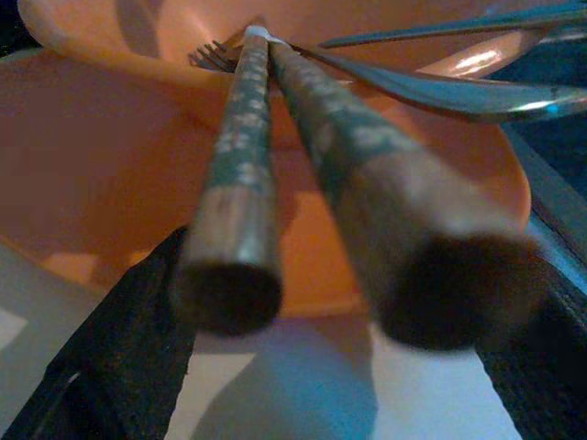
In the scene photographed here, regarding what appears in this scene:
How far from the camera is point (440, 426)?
0.10 metres

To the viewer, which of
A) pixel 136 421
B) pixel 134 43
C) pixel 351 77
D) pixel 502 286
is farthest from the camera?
pixel 134 43

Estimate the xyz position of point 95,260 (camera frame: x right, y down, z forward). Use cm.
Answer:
(-6.0, 1.1, 10.9)

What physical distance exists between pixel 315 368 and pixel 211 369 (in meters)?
0.03

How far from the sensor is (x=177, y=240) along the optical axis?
82 millimetres

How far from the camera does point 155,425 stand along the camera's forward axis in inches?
2.55

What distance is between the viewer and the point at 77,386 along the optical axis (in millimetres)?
55

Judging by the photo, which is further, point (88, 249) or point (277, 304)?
point (88, 249)

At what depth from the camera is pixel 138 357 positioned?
0.201ft

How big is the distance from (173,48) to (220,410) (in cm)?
15.0

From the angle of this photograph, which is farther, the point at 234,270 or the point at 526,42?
the point at 526,42

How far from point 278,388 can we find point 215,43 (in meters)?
0.16

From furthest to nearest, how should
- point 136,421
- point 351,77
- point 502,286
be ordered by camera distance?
point 351,77, point 136,421, point 502,286

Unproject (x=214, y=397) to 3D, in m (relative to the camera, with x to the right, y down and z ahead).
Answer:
(-0.023, 0.047, 0.100)

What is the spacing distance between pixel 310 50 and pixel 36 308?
114 millimetres

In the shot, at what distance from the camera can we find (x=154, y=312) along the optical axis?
0.07 m

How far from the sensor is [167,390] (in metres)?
0.07

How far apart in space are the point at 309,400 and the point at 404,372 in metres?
0.03

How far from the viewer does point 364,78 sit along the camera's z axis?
0.09 metres

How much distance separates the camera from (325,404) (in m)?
0.10

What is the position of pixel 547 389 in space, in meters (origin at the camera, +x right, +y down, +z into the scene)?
(0.043, 0.029, 0.063)

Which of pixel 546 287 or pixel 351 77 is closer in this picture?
pixel 546 287

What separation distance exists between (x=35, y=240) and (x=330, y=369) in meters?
0.10
